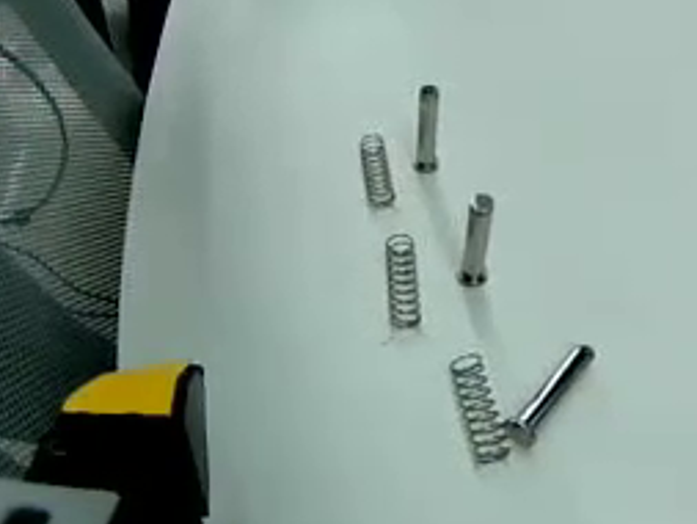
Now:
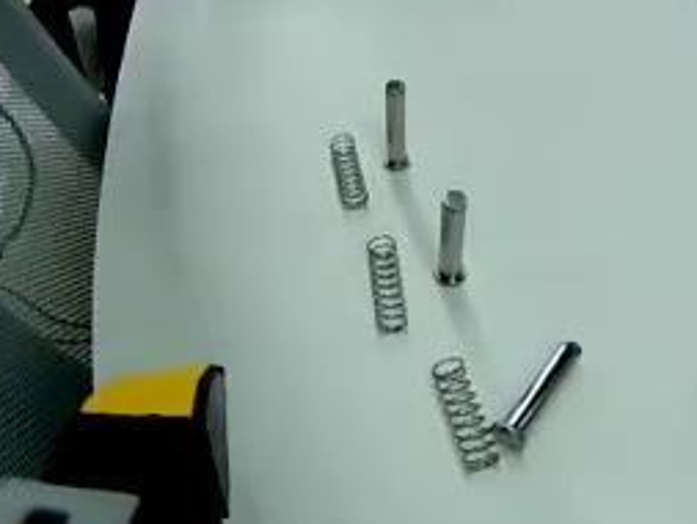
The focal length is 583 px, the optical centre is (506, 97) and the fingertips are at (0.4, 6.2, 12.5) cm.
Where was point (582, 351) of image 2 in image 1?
[596, 354]
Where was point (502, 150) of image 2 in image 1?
[528, 156]
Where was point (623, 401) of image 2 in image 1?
[636, 404]
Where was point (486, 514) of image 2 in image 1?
[494, 509]
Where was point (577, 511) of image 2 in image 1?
[583, 510]
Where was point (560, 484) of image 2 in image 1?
[569, 482]
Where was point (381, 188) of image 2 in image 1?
[409, 189]
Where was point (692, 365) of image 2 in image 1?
out of view
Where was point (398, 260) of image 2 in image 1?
[415, 258]
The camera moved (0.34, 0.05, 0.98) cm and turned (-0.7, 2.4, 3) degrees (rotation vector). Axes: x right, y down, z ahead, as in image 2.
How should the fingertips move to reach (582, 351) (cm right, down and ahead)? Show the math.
Match in image 1: (596, 354)
Lens distortion: too large to triangulate
Depth ≈ 26.0 cm
Right of the camera ≈ 3.7 cm
Down from the camera ≈ 12.2 cm
From the fingertips = (right, down, depth) - fingertips = (3.7, 12.2, 26.0) - (0.4, 6.2, 12.5) = (3.3, 6.0, 13.5) cm
Between the fingers? no
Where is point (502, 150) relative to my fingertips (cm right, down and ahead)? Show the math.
Match in image 1: (528, 156)
Lens distortion: small
Without the rotation = (528, 156) rotated by (0.7, -2.4, -3) degrees = (506, 148)
Disparity in x = 506 - 502 = 4 px, too small to triangulate
Depth ≈ 37.4 cm
Right of the camera = (x - centre x) · depth / focal length = (502 - 506) · 37.4 / 583 = -0.3 cm
Down from the camera = (y - centre y) · depth / focal length = (150 - 97) · 37.4 / 583 = 3.4 cm
From the fingertips = (right, down, depth) - fingertips = (-0.3, 3.4, 37.4) - (0.4, 6.2, 12.5) = (-0.7, -2.8, 24.9) cm
Between the fingers? no
